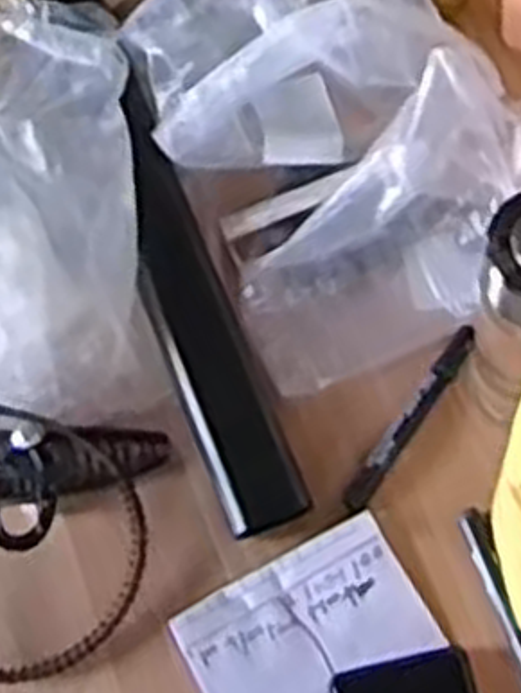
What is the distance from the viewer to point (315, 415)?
785 mm

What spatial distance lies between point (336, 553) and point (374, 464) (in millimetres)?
56

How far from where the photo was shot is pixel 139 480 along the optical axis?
2.532 feet

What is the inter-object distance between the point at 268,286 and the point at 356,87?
0.14m

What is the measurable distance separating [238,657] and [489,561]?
0.15 m

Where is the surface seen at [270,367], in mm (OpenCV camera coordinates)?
(7, 12, 795)

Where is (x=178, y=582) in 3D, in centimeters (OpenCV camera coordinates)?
(-4.5, 13.2, 75.5)

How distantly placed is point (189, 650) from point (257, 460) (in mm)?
111

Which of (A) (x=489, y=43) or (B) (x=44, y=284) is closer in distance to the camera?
(B) (x=44, y=284)

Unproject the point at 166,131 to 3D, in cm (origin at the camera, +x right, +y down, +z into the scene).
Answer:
(-5.7, -13.1, 79.4)

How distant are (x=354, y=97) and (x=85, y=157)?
0.18 metres

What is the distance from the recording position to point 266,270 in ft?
2.58

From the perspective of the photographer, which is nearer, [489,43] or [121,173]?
[121,173]

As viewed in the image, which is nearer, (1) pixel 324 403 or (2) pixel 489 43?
(1) pixel 324 403

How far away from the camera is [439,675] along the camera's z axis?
0.71m

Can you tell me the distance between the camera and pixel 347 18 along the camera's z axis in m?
0.78

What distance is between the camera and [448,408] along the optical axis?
779mm

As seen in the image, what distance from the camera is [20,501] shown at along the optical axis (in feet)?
2.43

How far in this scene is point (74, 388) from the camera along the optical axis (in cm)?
78.3

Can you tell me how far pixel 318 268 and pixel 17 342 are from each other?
0.19 metres

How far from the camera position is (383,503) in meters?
0.77
